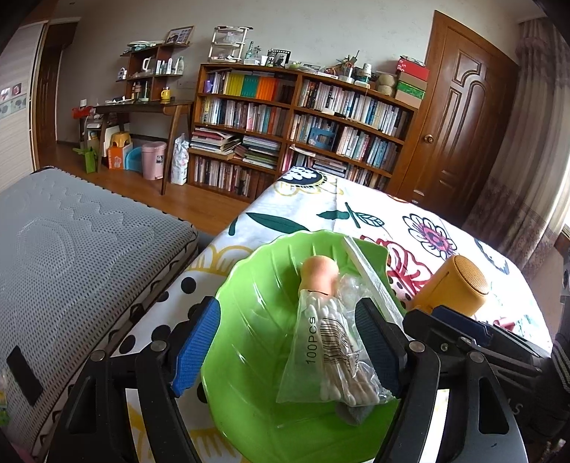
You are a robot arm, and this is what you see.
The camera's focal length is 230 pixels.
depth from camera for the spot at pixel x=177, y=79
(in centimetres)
162.4
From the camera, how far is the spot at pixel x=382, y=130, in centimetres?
135.0
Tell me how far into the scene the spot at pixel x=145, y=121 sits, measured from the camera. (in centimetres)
192.6
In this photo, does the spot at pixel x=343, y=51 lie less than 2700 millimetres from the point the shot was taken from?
Yes
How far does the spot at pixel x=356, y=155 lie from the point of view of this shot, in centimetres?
149.0
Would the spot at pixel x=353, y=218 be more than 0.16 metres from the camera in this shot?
Yes
